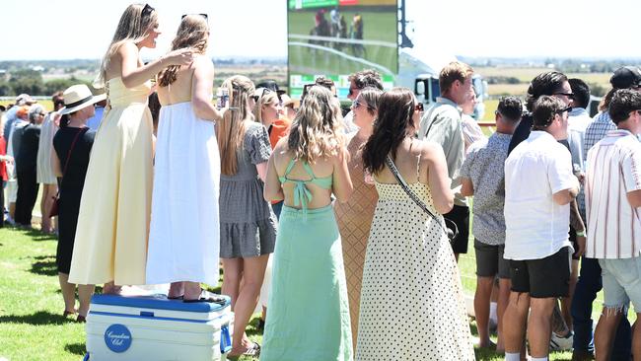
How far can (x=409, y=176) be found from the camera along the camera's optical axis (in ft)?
18.0

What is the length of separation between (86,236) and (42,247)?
7.56 metres

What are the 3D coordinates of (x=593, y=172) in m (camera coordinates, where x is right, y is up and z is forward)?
(1.74, 0.05, 6.05)

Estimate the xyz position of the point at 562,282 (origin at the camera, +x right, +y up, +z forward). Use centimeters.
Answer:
(150, -63, 588)

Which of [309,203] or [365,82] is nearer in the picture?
[309,203]

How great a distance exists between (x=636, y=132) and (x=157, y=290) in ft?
10.7

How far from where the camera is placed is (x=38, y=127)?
14.5 metres

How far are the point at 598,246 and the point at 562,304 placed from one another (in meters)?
1.65

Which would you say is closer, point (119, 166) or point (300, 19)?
point (119, 166)

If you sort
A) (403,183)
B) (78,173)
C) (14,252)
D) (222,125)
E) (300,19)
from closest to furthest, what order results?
1. (403,183)
2. (222,125)
3. (78,173)
4. (14,252)
5. (300,19)

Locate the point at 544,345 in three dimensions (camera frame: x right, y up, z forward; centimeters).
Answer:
(143, -105, 602)

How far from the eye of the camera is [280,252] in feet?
18.7

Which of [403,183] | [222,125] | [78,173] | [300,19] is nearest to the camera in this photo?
[403,183]

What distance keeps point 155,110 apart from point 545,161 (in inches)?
132

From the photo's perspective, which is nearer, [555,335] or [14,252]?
[555,335]

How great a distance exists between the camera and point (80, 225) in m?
5.84

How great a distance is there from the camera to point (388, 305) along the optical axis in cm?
557

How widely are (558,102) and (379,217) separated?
137 centimetres

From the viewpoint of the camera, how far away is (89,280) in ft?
18.7

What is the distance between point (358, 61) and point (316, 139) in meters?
32.4

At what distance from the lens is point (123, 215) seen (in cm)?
565

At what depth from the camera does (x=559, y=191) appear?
571 centimetres

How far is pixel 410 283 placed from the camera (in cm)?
552
